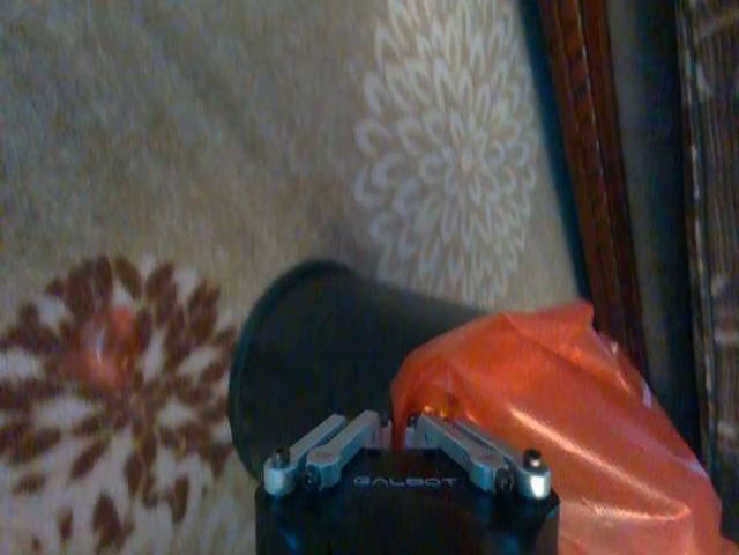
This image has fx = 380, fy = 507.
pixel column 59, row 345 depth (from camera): 12.3 inches
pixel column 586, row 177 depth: 25.8 inches
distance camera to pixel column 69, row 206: 12.1 inches
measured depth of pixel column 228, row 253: 15.4 inches
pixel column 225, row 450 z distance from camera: 16.1 inches
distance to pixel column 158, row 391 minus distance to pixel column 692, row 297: -8.3 inches
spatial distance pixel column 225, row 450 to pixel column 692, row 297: 26.8 inches
